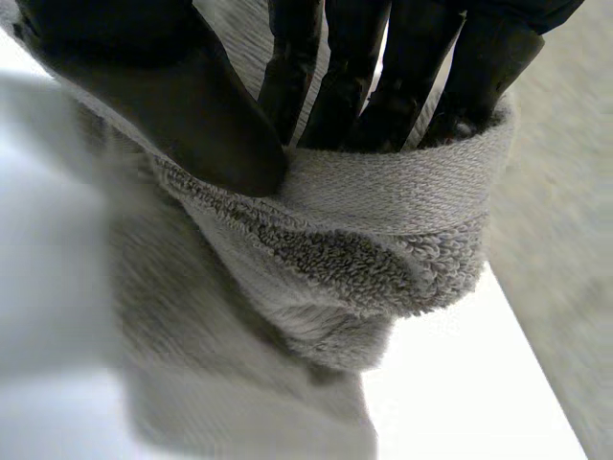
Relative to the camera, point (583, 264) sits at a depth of 54.3 cm.
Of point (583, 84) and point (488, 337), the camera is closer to point (488, 337).
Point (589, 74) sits 58.6 cm from the camera.
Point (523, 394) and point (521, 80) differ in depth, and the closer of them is point (523, 394).
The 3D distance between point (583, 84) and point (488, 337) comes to 43.0 cm.
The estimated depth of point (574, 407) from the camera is 51.6 cm.
